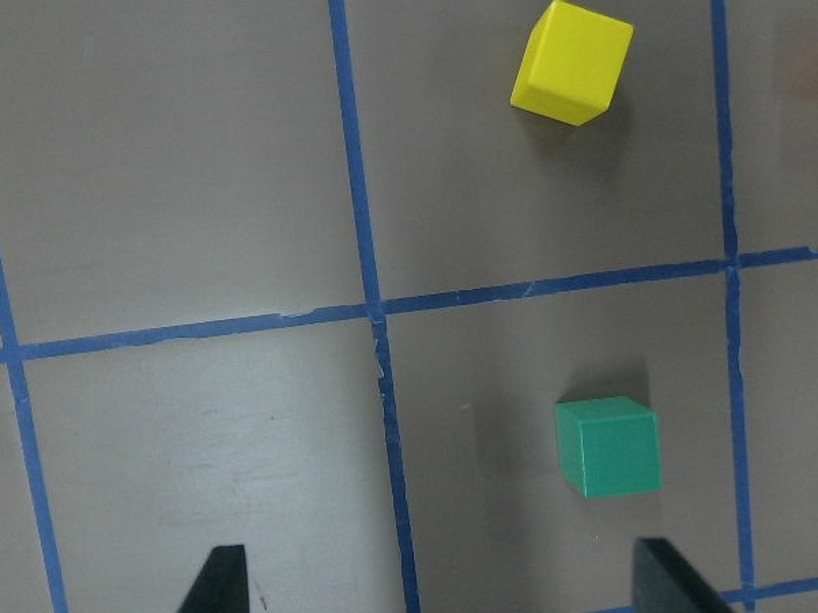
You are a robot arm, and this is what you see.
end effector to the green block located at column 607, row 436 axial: 227 mm
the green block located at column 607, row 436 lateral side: Right
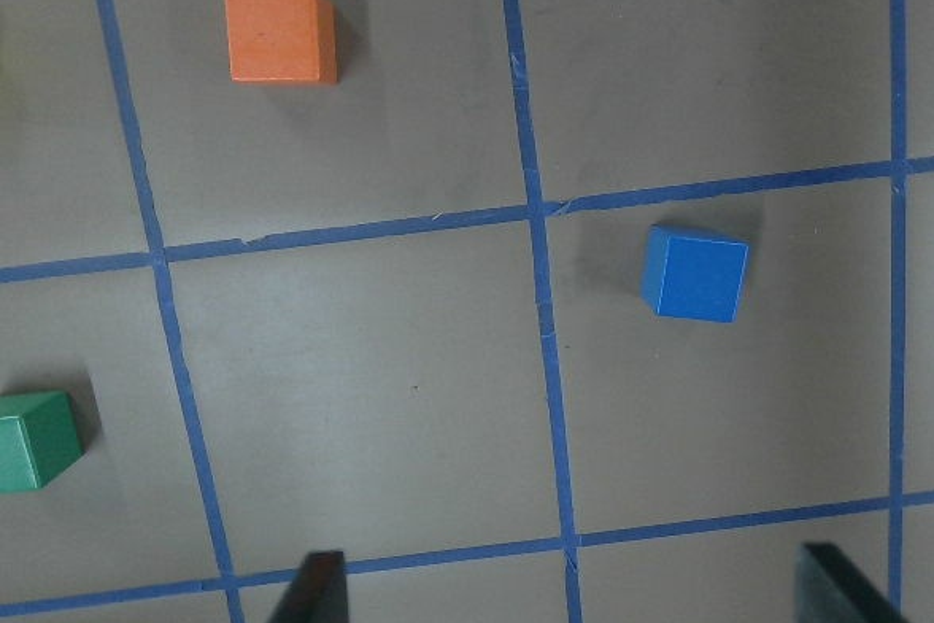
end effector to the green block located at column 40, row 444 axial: 297 mm
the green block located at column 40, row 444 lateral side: Left
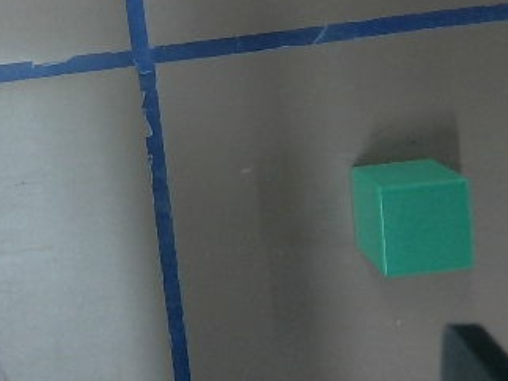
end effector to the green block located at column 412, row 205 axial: 226 mm
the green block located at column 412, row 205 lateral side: Right
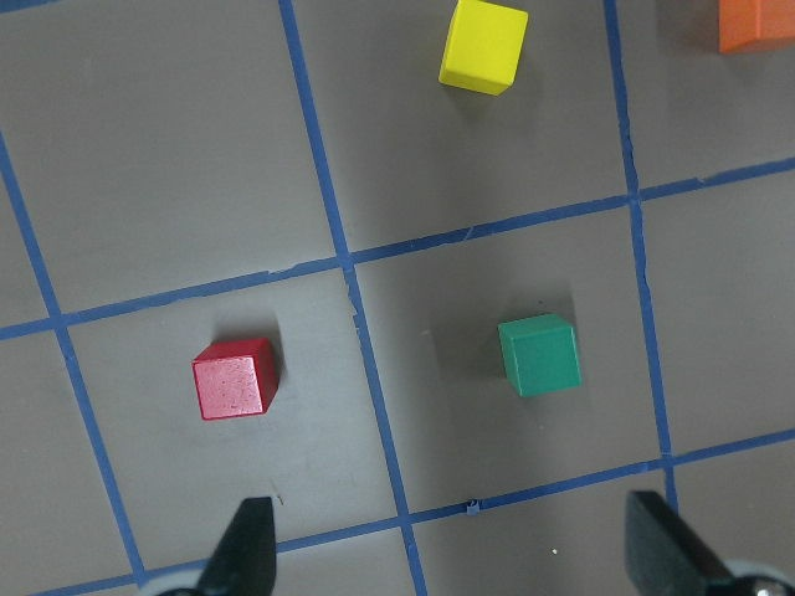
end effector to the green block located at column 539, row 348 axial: 286 mm
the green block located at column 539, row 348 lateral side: Right
